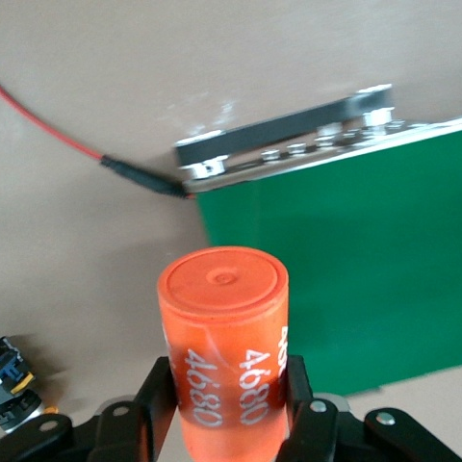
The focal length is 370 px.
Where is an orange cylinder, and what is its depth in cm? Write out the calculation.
Location: (222, 294)
Endpoints: (168, 354), (286, 354)
Size in the image = 286 - 168 = 118 px
True size ≈ 4.1 cm
Distance = focal length × true size / size in the image = 370 × 4.1 / 118 = 12.9 cm
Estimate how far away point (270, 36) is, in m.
0.229
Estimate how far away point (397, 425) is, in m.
0.103
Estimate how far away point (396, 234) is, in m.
0.203
